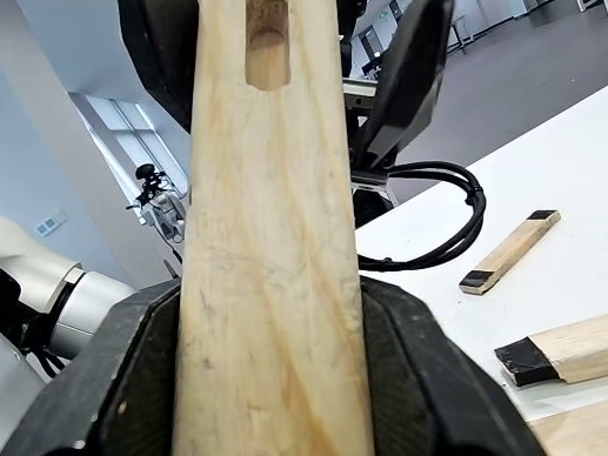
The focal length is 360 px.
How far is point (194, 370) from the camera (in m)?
0.072
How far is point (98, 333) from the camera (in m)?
0.067
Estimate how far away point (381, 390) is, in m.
0.067
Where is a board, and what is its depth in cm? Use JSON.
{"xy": [272, 442], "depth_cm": 6.7}
